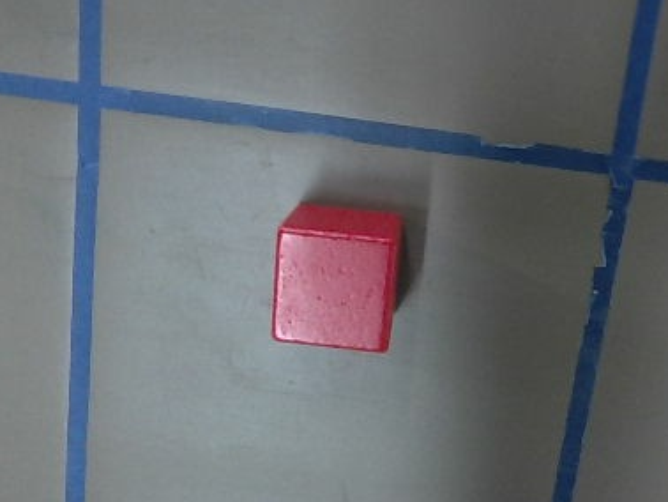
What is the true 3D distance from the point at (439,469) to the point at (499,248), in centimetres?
approx 11.4cm
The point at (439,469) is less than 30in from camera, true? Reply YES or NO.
YES
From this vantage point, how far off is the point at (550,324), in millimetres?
The point at (550,324) sits about 374mm away.
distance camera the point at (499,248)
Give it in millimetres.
The point at (499,248) sits about 369mm away.
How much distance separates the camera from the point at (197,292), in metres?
It's roughly 0.390m from the lens.
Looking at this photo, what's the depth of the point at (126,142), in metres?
0.378m, roughly.
